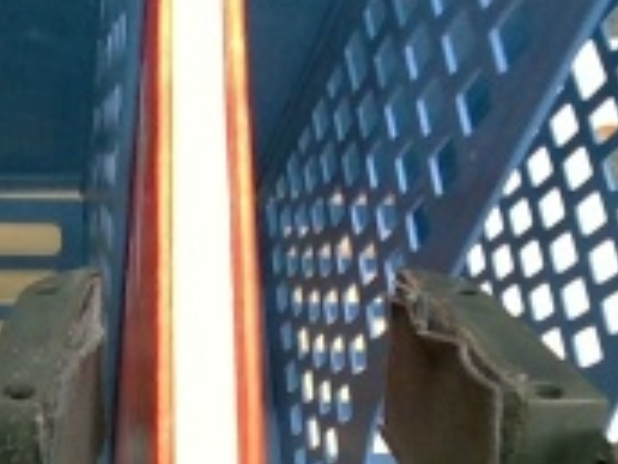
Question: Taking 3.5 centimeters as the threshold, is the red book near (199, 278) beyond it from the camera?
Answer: Yes

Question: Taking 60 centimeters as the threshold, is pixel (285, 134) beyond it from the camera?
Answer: No

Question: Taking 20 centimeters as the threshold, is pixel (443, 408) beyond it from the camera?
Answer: No

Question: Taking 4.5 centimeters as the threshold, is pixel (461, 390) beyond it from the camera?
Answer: Yes

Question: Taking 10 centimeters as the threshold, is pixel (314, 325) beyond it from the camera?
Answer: Yes

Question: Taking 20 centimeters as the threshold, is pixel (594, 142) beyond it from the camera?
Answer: Yes

